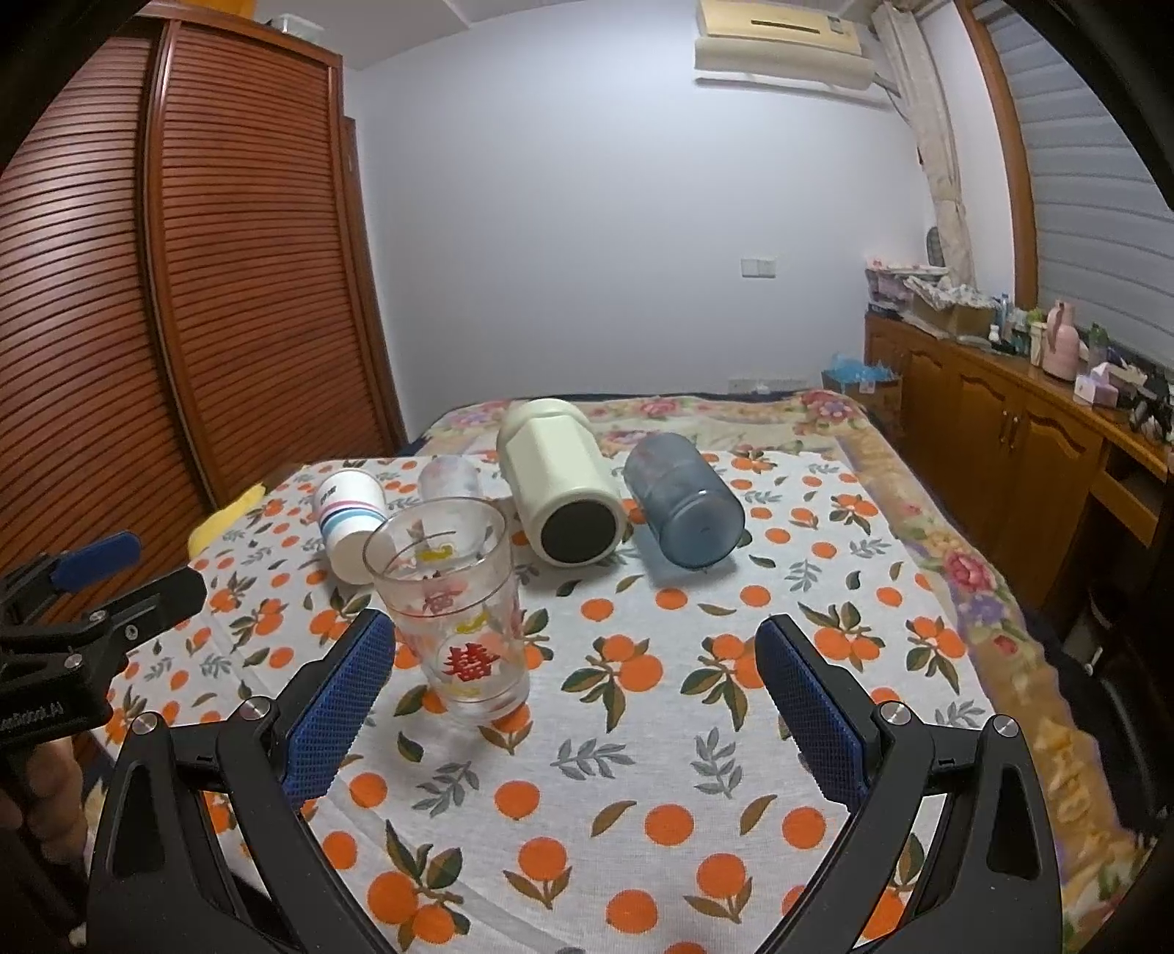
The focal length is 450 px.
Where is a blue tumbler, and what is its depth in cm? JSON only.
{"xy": [695, 514], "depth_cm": 28.7}
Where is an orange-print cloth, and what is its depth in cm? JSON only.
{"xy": [646, 806], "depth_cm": 16.4}
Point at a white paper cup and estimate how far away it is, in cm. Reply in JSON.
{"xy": [348, 501], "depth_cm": 32.6}
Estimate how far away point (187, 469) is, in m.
0.676
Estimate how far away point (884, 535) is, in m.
0.307
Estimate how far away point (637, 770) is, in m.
0.182
